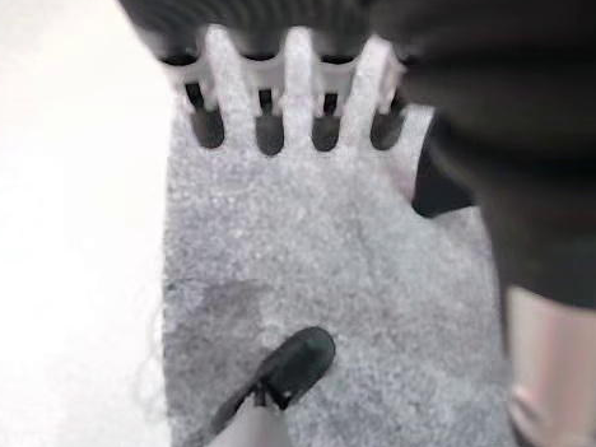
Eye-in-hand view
the surface at (15, 242) z distance from camera	59.8 centimetres
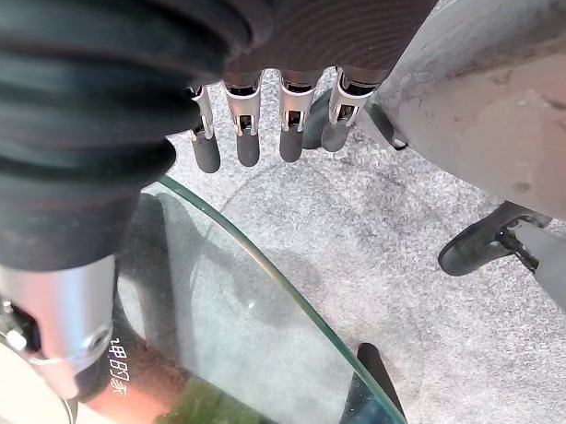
the surface at (484, 56) z distance from camera	9.2 centimetres
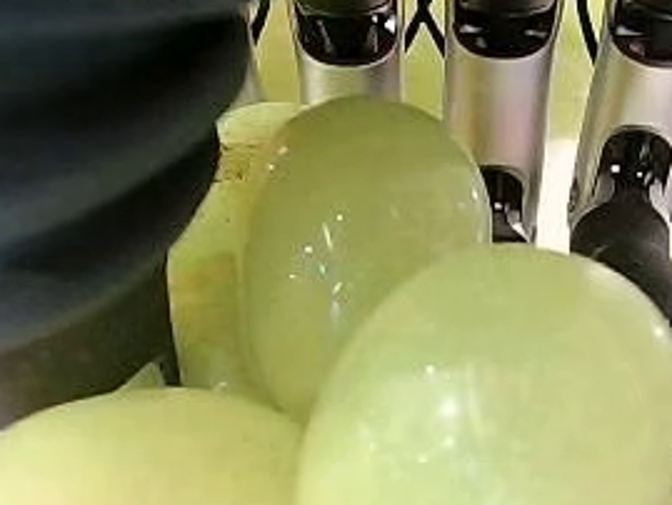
the surface at (163, 323) z distance from camera	7.8 centimetres
